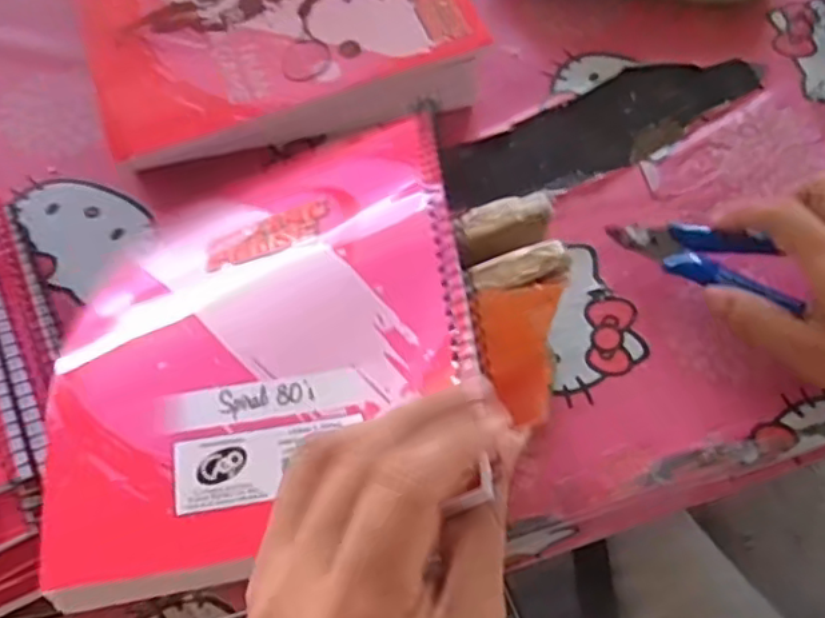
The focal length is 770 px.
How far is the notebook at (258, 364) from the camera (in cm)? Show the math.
Edges: (41, 543), (443, 188)
Physical span ≈ 20.2 cm
Span in pixels = sqrt((443 - 41)^2 + (543 - 188)^2) = 536 px
Distance from the camera = focal length * physical span / span in pixels = 770 * 20.2 / 536 = 29.0 cm
